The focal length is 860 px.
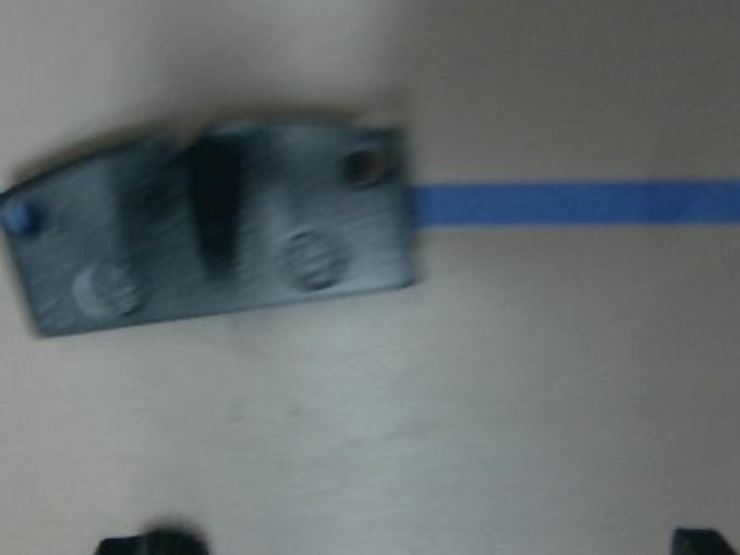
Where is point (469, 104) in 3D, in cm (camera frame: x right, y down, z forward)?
(2.1, -3.6, 17.6)

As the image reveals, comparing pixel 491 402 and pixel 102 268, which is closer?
pixel 102 268

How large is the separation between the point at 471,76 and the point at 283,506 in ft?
0.40

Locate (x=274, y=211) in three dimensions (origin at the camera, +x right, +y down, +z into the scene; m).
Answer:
(-0.020, -0.014, 0.178)

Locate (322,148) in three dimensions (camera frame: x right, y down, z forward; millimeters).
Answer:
(-10, -26, 172)

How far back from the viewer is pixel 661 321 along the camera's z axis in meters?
0.20

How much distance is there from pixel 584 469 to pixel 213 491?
0.312 ft

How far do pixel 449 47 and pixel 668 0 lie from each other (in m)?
0.04

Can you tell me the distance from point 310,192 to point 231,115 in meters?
0.02

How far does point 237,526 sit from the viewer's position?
0.757 ft

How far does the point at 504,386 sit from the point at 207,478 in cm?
8.1

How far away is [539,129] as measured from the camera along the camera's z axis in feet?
0.58

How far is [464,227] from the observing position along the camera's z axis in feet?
0.62

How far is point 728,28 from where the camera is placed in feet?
0.55

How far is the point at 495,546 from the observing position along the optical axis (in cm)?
22.9

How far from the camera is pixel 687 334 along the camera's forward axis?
199mm

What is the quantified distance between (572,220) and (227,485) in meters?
0.11

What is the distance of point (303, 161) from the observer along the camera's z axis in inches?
6.82

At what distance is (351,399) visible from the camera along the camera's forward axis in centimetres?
21.1

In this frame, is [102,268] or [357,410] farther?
[357,410]

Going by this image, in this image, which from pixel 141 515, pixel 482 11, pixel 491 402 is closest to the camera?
pixel 482 11

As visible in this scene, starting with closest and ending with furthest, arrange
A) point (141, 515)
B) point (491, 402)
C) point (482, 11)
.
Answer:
point (482, 11) < point (491, 402) < point (141, 515)

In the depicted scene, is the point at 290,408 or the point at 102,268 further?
the point at 290,408
